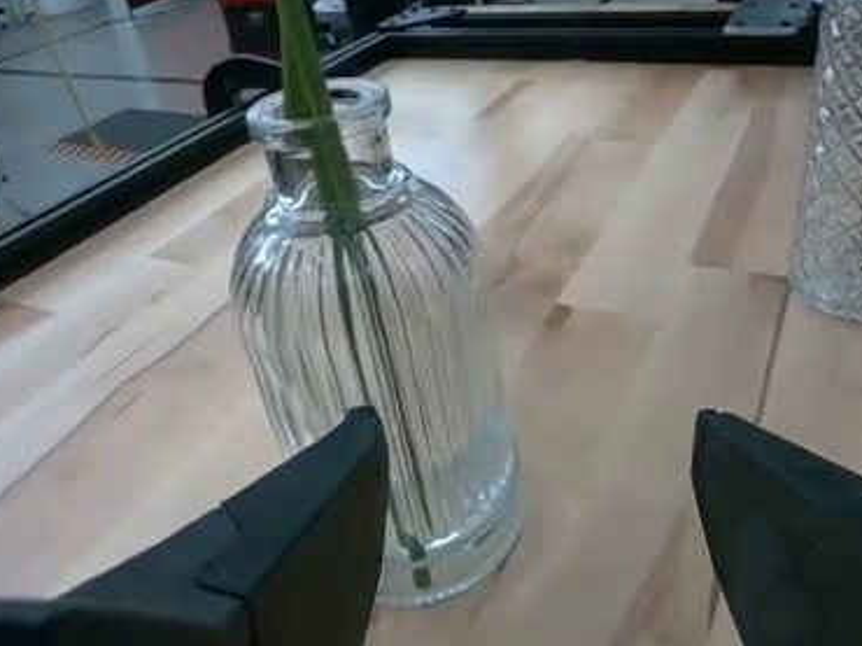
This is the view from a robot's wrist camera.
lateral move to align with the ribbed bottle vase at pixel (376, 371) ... left by 3.3 centimetres
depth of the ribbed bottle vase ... 17.4 centimetres
